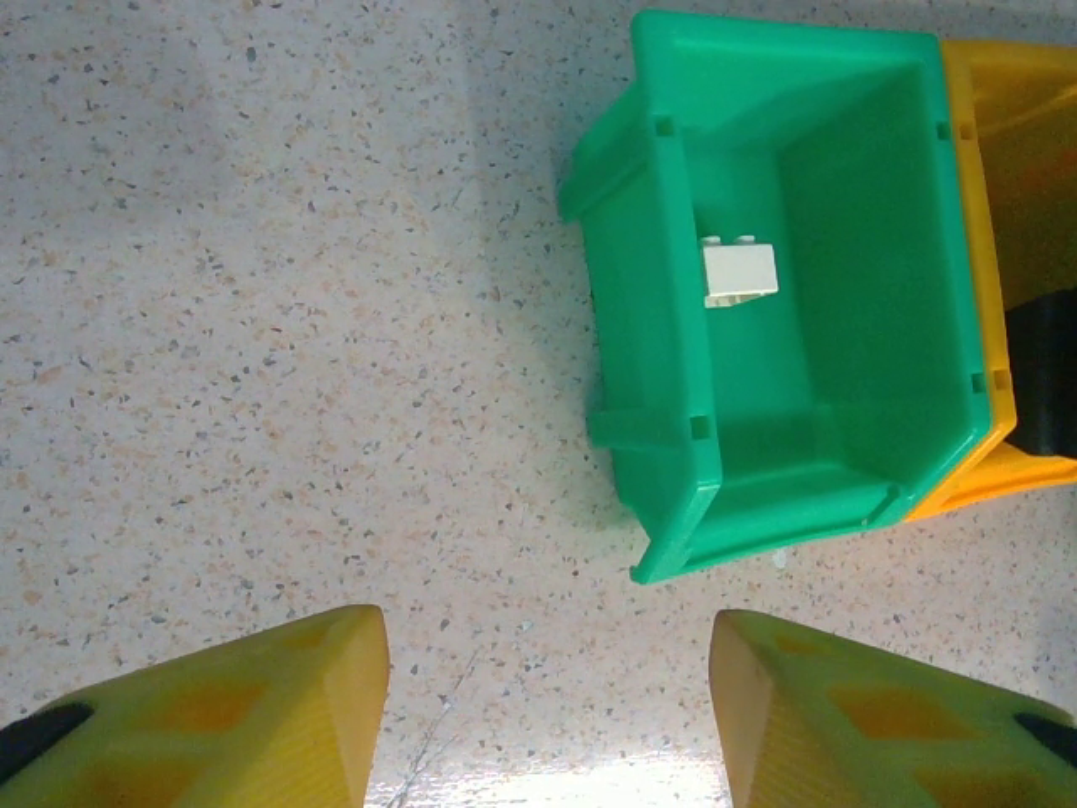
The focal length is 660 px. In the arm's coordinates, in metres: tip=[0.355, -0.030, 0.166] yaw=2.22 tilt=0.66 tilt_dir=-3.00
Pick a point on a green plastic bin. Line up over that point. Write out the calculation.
Green plastic bin: pixel (798, 413)
Where the gripper would land: (402, 533)
Gap right in the picture ≈ 0.173 m
Gap up in the picture ≈ 0.047 m
Picture right, in the arm's axes = (cos(yaw), sin(yaw)) = (cos(2.22), sin(2.22)) = (-0.605, 0.797)
Picture up, in the arm's axes = (-sin(yaw), cos(yaw)) = (-0.797, -0.605)
Move = gap right * picture right + gap up * picture up = 0.173 * (-0.605, 0.797) + 0.047 * (-0.797, -0.605) = (-0.142, 0.109) m
Goal = tip + move = (0.355, -0.030) + (-0.142, 0.109) = (0.213, 0.079) m
Distance to move = sqrt((-0.142)^2 + 0.109^2) = 0.179 m
Lined up before the move (within 0.02 m)? 0.179 >= 0.02, so no
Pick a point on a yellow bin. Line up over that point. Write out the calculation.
Yellow bin: pixel (1012, 91)
Where the gripper would land: (402, 533)
Gap right in the picture ≈ 0.228 m
Gap up in the picture ≈ 0.173 m
Picture right, in the arm's axes = (cos(yaw), sin(yaw)) = (cos(2.22), sin(2.22)) = (-0.605, 0.797)
Picture up, in the arm's axes = (-sin(yaw), cos(yaw)) = (-0.797, -0.605)
Move = gap right * picture right + gap up * picture up = 0.228 * (-0.605, 0.797) + 0.173 * (-0.797, -0.605) = (-0.276, 0.077) m
Goal = tip + move = (0.355, -0.030) + (-0.276, 0.077) = (0.079, 0.047) m
Distance to move = sqrt((-0.276)^2 + 0.077^2) = 0.287 m
Lined up before the move (within 0.02 m)? 0.287 >= 0.02, so no
